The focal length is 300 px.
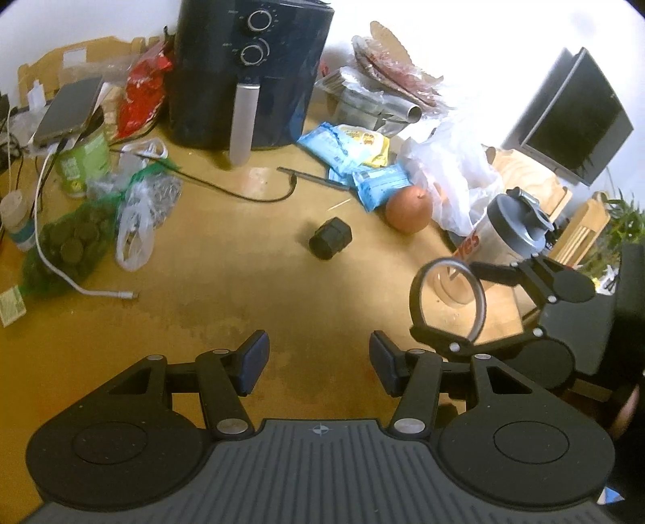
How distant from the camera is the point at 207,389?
0.266 ft

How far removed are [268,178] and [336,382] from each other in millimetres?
258

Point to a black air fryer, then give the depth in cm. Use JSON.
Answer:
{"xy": [249, 73], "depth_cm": 27.0}

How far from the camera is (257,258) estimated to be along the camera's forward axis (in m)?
0.305

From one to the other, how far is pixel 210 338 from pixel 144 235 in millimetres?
128

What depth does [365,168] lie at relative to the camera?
382mm

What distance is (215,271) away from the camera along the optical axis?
11.15 inches

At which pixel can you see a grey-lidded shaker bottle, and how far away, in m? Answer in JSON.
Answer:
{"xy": [512, 234], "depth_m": 0.226}

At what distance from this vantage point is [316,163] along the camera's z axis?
0.404 metres

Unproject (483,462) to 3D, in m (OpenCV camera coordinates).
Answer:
(0.034, 0.036, 0.049)

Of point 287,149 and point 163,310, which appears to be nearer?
point 163,310

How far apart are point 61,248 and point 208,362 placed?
240 mm

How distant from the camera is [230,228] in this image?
1.030 feet

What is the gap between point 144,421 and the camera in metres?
0.062

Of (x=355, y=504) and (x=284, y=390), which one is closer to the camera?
(x=355, y=504)

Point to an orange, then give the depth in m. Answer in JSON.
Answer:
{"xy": [409, 210], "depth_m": 0.351}

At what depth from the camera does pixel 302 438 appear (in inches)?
2.45

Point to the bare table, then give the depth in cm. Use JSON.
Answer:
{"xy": [221, 290], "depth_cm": 27.6}

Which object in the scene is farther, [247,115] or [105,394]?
[247,115]

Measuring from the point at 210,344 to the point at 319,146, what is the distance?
293 millimetres

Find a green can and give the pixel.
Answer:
(82,157)

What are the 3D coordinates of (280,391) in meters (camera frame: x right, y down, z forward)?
(-0.034, 0.086, 0.248)
